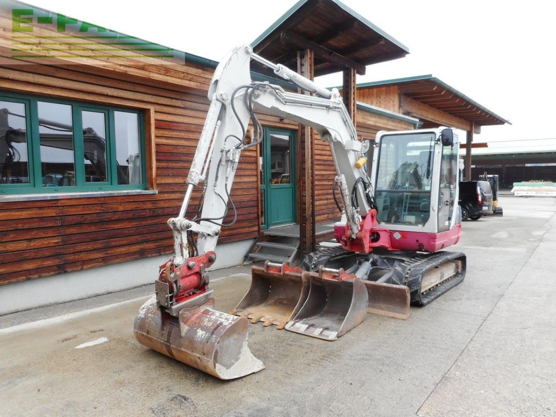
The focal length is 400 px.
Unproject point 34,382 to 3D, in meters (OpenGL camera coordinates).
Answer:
(-1.95, -1.39, -3.18)

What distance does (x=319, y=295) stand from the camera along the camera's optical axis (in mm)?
4531

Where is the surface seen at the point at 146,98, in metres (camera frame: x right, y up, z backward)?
(-1.97, 1.65, -5.93)

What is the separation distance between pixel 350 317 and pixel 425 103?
12.3 m

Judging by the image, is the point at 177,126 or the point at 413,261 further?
the point at 177,126

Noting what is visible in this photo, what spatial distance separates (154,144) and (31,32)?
2.05 m

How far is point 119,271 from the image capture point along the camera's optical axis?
227 inches

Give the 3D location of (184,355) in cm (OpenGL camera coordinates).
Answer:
(-74, -117, -315)

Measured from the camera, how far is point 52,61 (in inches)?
189

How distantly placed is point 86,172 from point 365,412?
4662mm

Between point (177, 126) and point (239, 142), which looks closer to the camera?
point (239, 142)

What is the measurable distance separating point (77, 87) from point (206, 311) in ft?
12.1

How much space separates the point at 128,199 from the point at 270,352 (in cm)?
331

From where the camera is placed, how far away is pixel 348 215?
5.36m

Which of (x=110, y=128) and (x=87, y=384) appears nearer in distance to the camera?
(x=87, y=384)

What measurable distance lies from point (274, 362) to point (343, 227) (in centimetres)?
269

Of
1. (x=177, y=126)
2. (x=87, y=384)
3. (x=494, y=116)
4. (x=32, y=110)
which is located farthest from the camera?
(x=494, y=116)

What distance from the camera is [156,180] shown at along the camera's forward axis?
238 inches

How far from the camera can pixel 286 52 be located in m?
7.19

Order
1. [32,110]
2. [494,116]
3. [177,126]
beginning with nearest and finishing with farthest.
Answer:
[32,110] → [177,126] → [494,116]

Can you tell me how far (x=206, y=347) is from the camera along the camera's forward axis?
301cm

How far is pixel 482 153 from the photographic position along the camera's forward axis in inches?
1304

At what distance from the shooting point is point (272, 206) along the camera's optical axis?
26.9 ft
